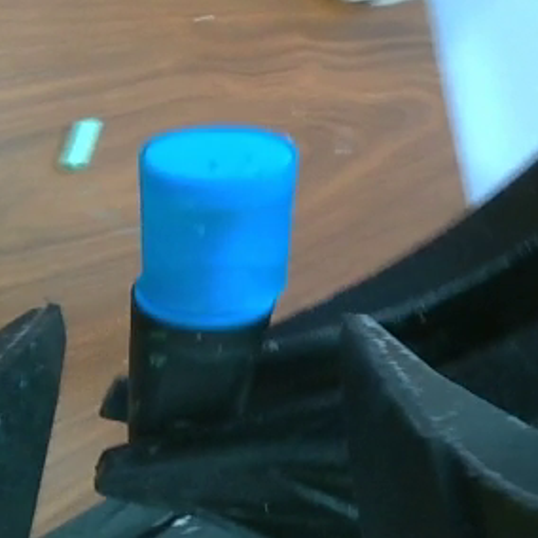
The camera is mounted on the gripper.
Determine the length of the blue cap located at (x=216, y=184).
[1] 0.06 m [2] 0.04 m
2

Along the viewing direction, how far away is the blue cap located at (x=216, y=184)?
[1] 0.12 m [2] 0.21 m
1

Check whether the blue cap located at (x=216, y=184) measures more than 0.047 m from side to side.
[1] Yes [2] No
2

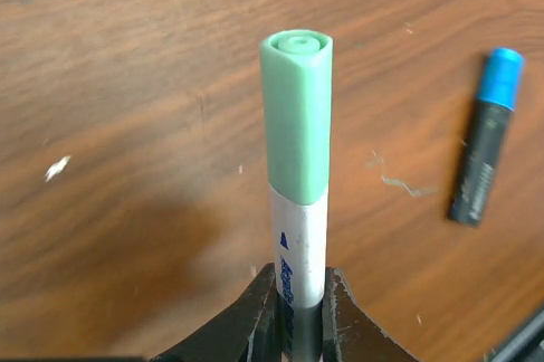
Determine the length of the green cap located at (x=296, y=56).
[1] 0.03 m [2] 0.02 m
1

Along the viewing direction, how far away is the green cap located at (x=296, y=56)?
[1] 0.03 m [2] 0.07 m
2

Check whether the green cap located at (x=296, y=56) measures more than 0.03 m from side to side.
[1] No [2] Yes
1

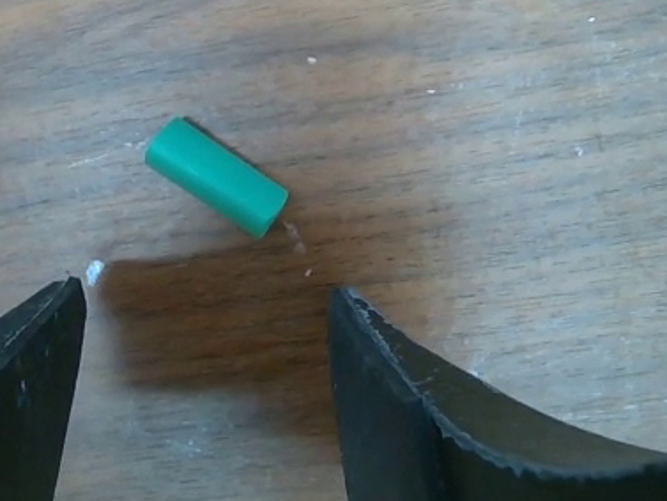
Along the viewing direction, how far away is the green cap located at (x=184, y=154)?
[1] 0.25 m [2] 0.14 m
2

